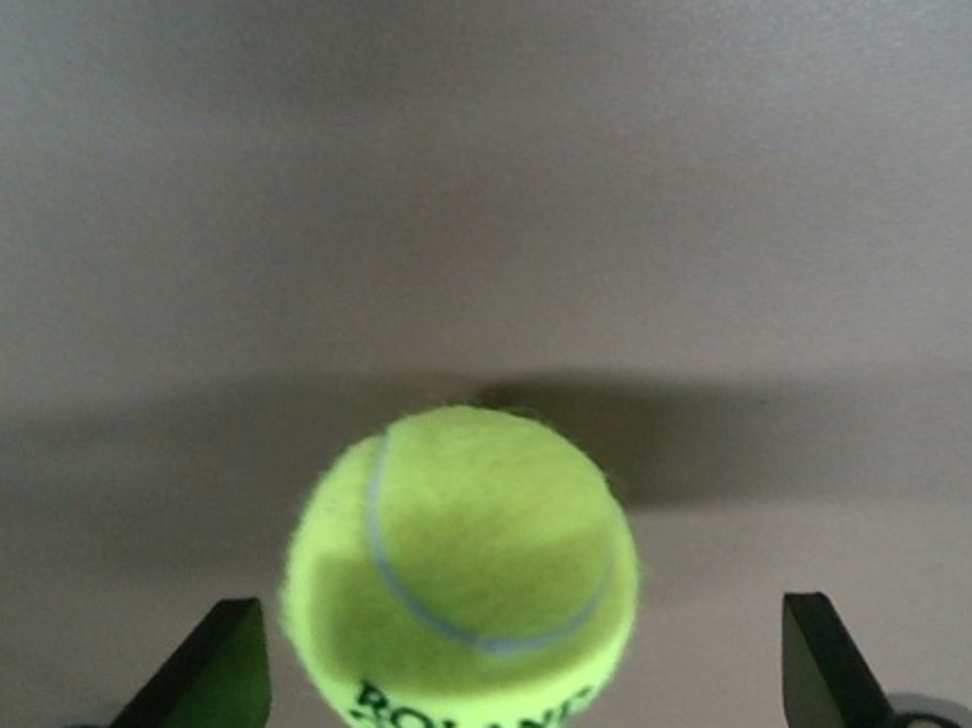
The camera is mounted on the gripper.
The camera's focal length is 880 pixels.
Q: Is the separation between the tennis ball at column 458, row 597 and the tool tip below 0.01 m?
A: no
